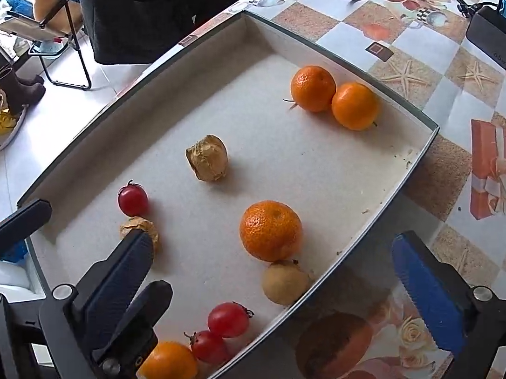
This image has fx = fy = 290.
If you rotated this photo by 180 degrees, would the orange near <269, 226> be the higher of the two, compared with the small red tomato-like fruit near <209, 348>? -> no
Suppose a robot must pull the charger near <491, 33>, not push it, so it lines up with the image centre. Which side of the charger near <491, 33> should the gripper hold, right or left? -> left
Suppose this picture is shown in an ordinary, unmirrored preview. Does the orange near <269, 226> appear on the left or right side of the charger near <491, 33>? -> left
